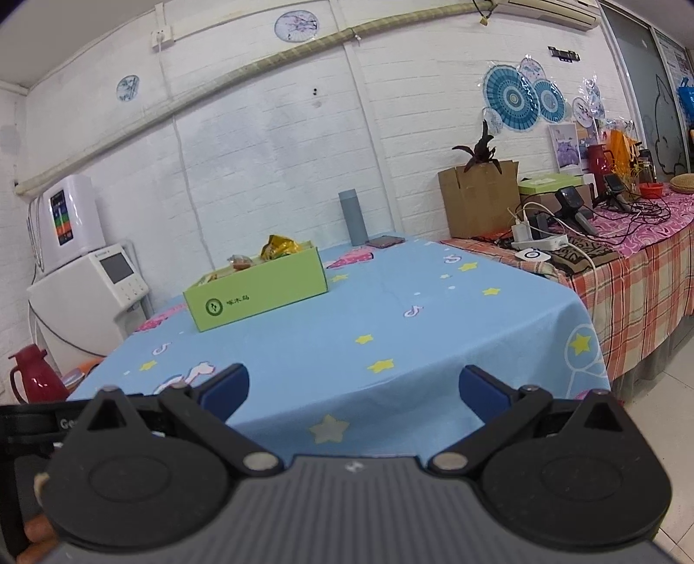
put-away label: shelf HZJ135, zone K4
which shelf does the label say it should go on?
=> shelf HZJ135
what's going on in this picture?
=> a gripper is facing a table with a blue star-patterned cloth in a white brick room, with another cluttered table off to the right and decorations on the wall.
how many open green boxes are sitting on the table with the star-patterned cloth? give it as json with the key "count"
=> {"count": 1}
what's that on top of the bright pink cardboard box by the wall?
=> the cardboard box is actually brown, not pink, and there's a dark spiky thing on top of it.
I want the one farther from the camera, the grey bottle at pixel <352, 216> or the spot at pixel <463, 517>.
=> The grey bottle at pixel <352, 216>
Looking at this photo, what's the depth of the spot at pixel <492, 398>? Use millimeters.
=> Around 98 millimeters
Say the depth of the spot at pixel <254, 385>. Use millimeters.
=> Around 352 millimeters
